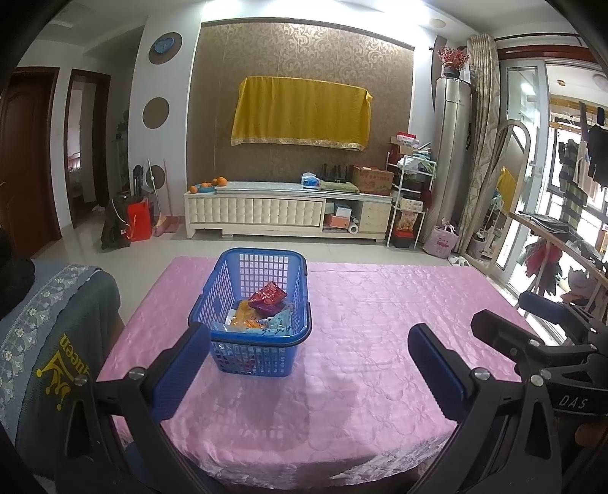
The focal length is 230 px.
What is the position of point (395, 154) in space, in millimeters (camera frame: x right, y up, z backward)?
(772, 881, -1813)

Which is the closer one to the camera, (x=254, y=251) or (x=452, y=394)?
(x=452, y=394)

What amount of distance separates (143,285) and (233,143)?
1290 millimetres

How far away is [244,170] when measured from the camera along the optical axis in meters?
1.91

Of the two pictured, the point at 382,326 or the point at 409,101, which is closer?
the point at 382,326

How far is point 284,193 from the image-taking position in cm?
169.6

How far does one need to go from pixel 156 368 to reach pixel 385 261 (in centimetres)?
176.5

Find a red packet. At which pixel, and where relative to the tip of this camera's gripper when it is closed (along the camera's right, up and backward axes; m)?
(267, 296), offset (-0.089, -0.058, -0.377)

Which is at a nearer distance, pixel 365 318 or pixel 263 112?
pixel 365 318

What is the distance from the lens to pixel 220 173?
1894 mm

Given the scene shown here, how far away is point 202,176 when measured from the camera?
1886mm

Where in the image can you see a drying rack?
(562, 243)

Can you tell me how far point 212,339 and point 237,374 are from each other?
0.12 meters

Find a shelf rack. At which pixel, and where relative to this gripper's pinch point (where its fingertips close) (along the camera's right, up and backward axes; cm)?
(396,208), offset (74.2, 41.5, -168.0)

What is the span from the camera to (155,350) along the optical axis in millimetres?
354

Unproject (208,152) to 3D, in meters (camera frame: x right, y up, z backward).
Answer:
(-0.876, 0.907, -1.788)

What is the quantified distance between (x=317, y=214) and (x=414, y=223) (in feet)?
2.84

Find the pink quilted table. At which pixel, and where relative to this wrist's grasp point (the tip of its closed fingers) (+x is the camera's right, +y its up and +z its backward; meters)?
(361, 323), offset (0.122, -0.121, -0.374)

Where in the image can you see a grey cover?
(45, 342)

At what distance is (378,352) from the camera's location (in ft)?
1.40

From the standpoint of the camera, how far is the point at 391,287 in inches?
25.27

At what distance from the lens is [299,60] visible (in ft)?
4.83

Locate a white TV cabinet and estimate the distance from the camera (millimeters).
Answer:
(285, 212), 1780 millimeters
